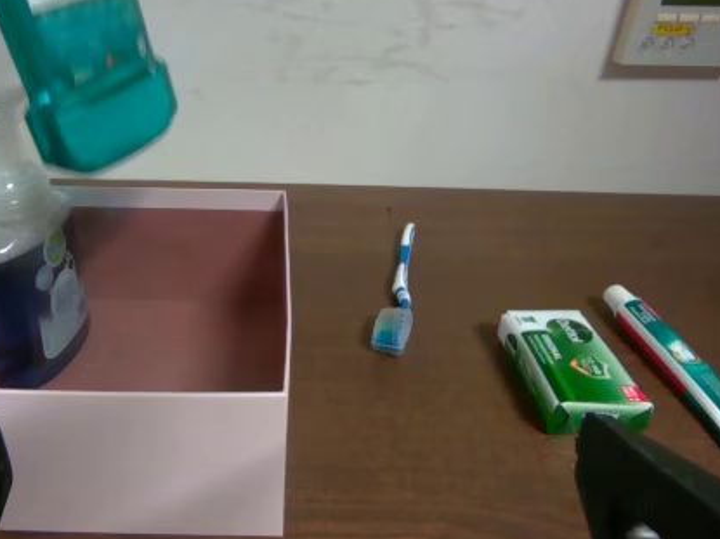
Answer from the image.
The bottle at pixel [14, 253] is on the left or the right of the end effector?
left

Give the along-axis distance from the fingertip plane to the bottle at pixel [14, 253]. [centimeters] No need to be exact.
20 cm

